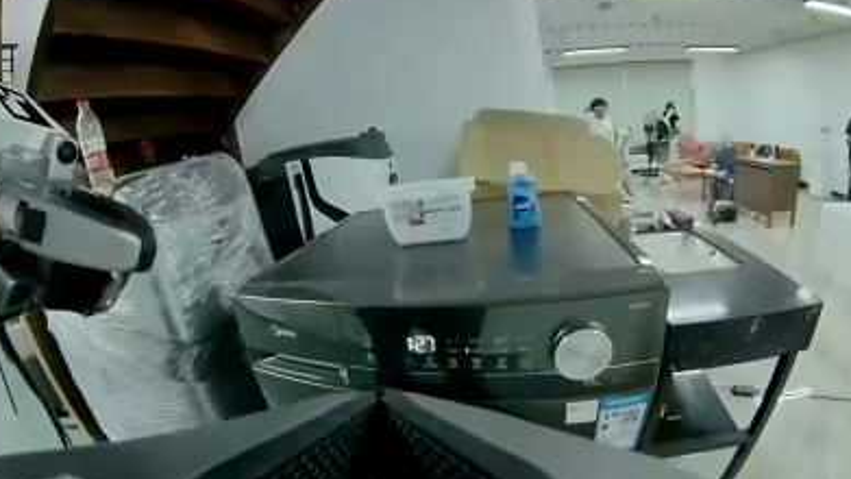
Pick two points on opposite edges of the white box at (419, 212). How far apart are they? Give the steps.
Physical span: about 14.7 cm
Edges: (384, 217), (471, 207)
Apparent span = sqrt((471 - 384)^2 + (217 - 207)^2) = 88 px
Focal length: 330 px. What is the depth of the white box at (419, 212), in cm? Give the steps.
Distance from the camera = focal length * physical span / apparent span = 330 * 14.7 / 88 = 55.1 cm
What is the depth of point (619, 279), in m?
0.320
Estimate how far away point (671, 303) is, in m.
0.302
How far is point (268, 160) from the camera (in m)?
1.412
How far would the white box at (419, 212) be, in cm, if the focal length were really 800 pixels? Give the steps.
Distance from the camera = focal length * physical span / apparent span = 800 * 14.7 / 88 = 133.6 cm
